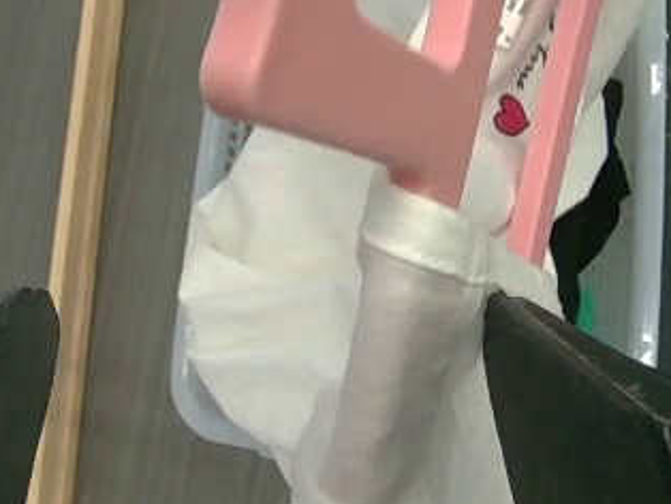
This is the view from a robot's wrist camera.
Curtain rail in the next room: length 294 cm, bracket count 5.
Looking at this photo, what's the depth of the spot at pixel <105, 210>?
66.0 centimetres
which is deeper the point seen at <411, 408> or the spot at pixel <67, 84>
The spot at pixel <67, 84>
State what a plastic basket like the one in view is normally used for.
Holding or carrying items
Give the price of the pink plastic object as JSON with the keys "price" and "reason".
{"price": null, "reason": "The photo can't show what it cost."}
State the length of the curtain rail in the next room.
294 cm
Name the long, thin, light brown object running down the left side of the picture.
A wooden strip
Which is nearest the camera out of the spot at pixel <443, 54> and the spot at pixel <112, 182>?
The spot at pixel <443, 54>
